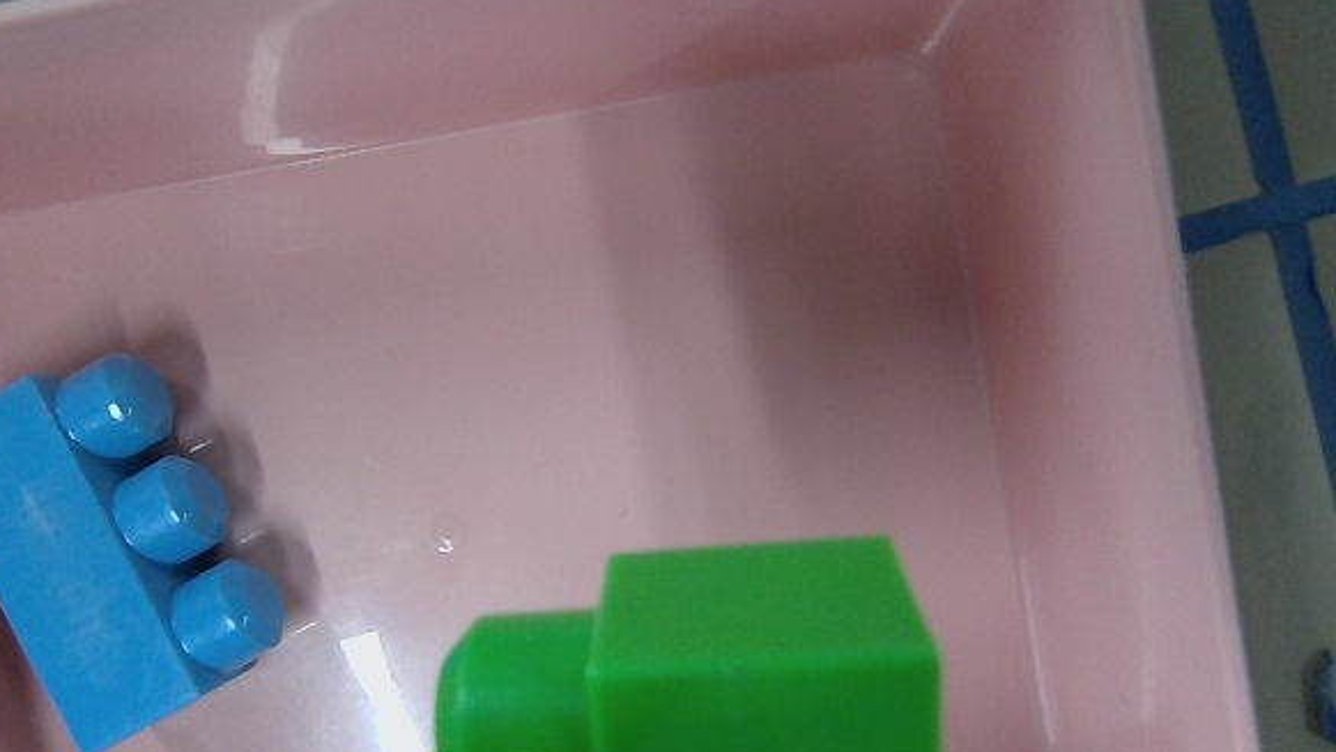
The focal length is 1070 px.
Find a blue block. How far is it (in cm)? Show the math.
Pixel: (127, 635)
Edges: (19, 380), (192, 699)
Apparent size = √((192 − 19)² + (699 − 380)²) = 363 px
True size ≈ 8.9 cm
Depth = focal length × true size ÷ apparent size = 1070 × 8.9 ÷ 363 = 26.2 cm
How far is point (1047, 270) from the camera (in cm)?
24.4
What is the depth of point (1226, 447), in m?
0.277
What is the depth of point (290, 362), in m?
0.291
